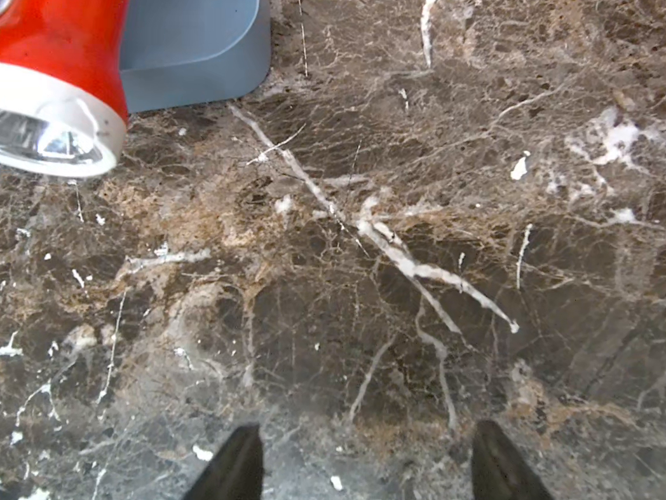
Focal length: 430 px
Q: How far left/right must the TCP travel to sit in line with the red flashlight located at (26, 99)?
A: About 3.6 in to the left, I think.
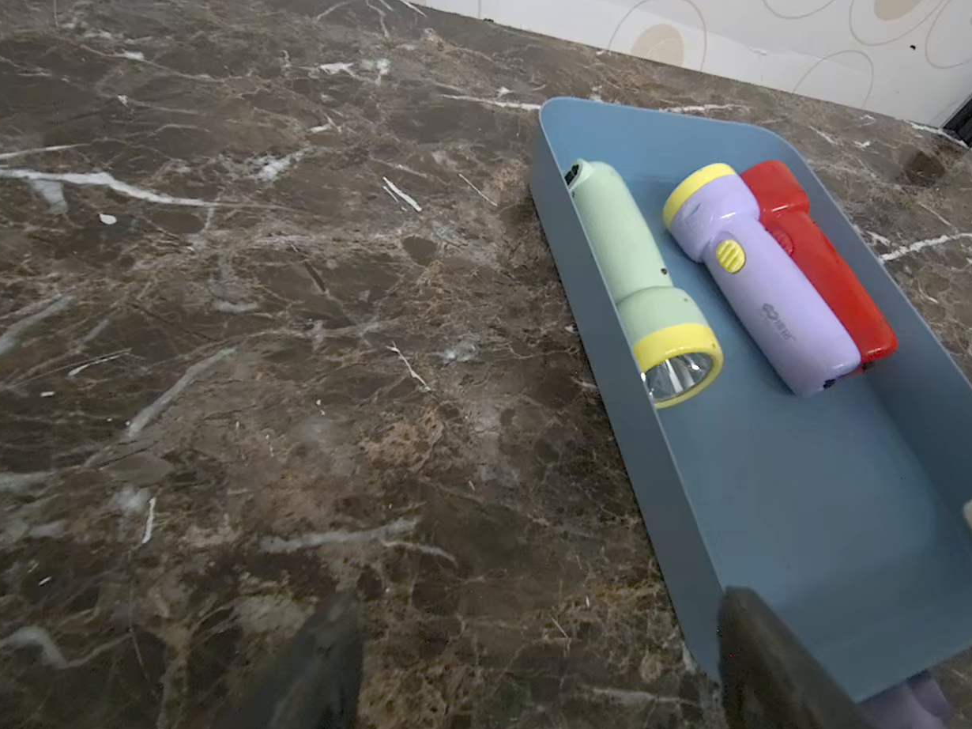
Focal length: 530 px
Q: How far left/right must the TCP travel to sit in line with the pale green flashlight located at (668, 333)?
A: About 2.0 in to the right, I think.
